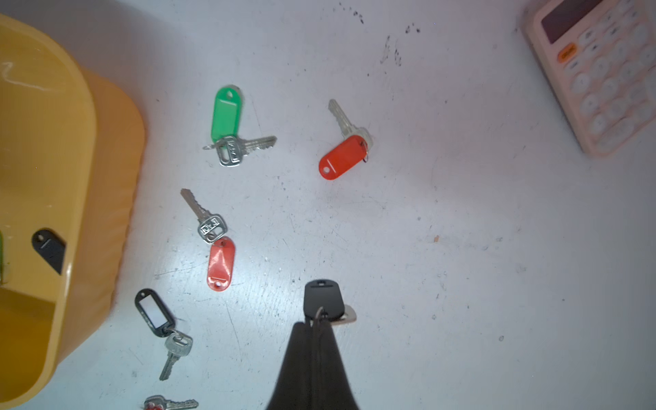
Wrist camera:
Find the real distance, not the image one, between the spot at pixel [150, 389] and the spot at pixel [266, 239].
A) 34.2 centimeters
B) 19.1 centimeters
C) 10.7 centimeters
B
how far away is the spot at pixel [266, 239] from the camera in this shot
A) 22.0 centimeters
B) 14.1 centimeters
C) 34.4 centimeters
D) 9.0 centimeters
A
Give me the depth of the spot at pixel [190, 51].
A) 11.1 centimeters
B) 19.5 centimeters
B
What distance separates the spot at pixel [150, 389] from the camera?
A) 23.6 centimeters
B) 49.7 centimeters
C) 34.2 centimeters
A
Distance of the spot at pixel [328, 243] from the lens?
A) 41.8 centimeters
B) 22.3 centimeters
B
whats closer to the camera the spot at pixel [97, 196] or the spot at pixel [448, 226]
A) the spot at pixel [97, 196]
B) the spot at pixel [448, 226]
A
